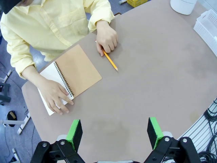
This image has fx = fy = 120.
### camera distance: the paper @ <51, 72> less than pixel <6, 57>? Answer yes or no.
Yes.

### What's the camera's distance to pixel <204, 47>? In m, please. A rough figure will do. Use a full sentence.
Relative to the camera, pixel <204, 47> sits at a depth of 0.45 meters.

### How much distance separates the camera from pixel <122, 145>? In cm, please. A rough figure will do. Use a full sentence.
The depth of pixel <122, 145> is 42 centimeters.

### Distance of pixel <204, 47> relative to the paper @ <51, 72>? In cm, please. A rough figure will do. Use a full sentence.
The distance from the paper @ <51, 72> to pixel <204, 47> is 75 centimeters.

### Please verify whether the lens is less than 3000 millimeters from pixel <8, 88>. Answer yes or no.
Yes.

